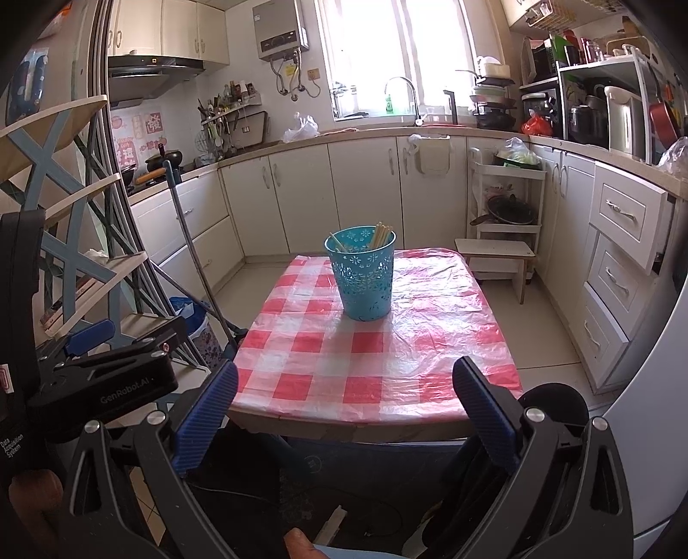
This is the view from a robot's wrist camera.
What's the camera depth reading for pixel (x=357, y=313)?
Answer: approximately 0.53 metres
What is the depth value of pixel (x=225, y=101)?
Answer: approximately 1.54 metres
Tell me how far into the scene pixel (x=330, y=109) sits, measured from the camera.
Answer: approximately 1.62 metres
